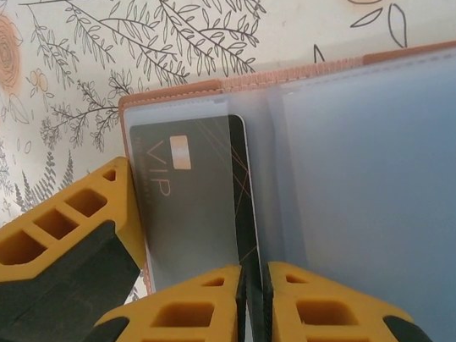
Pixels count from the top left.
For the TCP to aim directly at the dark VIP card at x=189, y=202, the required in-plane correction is 22 millimetres to the left and 9 millimetres up.
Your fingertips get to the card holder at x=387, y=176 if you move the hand 33 millimetres to the right, 32 millimetres up and 2 millimetres forward.
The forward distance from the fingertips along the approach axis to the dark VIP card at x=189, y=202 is 26 millimetres.
